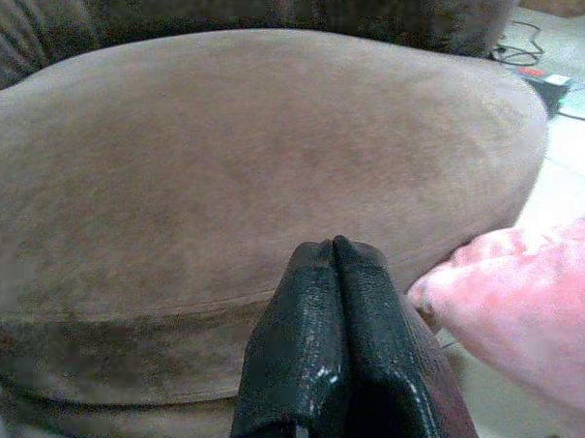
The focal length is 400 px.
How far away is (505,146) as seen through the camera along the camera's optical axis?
363mm

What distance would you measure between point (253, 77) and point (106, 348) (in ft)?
0.889

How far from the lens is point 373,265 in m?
0.075

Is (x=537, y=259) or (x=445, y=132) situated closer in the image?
(x=537, y=259)

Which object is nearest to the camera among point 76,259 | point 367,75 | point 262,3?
point 76,259

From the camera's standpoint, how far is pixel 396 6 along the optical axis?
1.827 ft

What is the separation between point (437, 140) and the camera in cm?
33.8

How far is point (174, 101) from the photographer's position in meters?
0.348

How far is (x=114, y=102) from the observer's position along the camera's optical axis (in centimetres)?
35.0

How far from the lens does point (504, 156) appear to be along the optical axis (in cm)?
35.6

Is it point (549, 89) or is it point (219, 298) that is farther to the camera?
point (549, 89)

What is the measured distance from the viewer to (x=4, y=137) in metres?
0.320

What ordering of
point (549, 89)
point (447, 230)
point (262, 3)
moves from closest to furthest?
point (447, 230) < point (262, 3) < point (549, 89)

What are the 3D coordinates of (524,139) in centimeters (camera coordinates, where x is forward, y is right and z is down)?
(38.7, 23.1, -7.9)

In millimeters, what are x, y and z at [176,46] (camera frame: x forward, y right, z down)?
(500, -146, -217)

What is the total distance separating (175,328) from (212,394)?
0.280ft

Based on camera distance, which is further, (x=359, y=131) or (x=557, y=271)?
(x=359, y=131)

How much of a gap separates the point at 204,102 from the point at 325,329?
1.043ft

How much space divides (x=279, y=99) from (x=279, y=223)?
0.458 feet

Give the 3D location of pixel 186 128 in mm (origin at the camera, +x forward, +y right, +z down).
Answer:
(318, -85, -73)

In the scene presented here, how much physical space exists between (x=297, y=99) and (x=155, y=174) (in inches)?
5.80

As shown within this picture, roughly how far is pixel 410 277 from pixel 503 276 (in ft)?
0.217

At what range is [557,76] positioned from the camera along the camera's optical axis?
3.830ft
